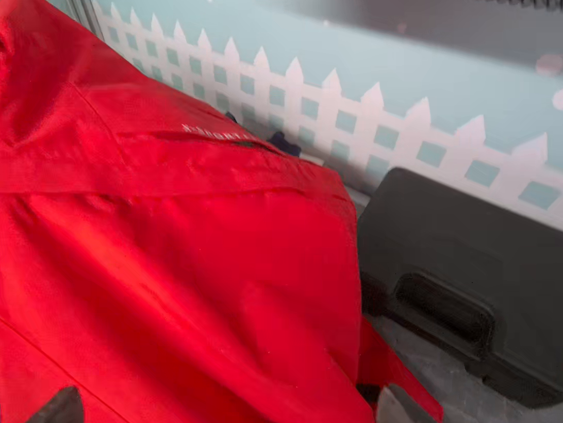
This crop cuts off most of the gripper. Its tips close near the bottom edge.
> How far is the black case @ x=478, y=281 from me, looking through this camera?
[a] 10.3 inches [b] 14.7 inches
b
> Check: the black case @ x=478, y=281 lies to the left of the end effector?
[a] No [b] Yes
a
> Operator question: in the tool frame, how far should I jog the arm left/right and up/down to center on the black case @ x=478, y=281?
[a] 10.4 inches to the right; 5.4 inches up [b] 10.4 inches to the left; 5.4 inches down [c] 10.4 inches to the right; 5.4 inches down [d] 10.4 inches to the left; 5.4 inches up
c
